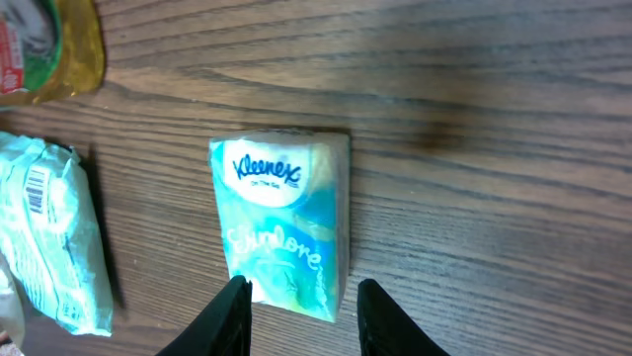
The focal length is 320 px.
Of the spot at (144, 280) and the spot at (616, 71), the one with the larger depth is the spot at (144, 280).
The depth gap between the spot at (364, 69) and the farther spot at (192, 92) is 1.1 inches.
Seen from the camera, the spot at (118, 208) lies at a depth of 7.7 inches.
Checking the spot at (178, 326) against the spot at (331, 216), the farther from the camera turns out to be the spot at (178, 326).
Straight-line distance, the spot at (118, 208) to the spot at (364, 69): 6.6 inches.
